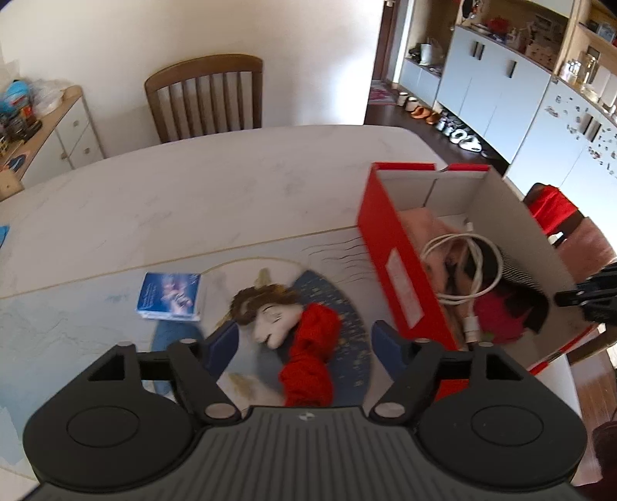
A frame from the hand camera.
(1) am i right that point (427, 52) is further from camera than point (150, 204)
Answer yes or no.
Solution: Yes
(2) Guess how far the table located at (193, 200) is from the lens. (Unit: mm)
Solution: About 421mm
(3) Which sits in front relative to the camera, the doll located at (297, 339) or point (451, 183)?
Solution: The doll located at (297, 339)
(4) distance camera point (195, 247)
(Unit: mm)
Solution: About 369mm
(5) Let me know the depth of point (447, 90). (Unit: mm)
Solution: About 2040mm
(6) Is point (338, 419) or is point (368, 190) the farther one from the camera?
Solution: Point (368, 190)
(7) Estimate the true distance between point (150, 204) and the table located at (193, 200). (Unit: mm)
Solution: About 77mm
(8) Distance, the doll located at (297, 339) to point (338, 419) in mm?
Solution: About 210mm
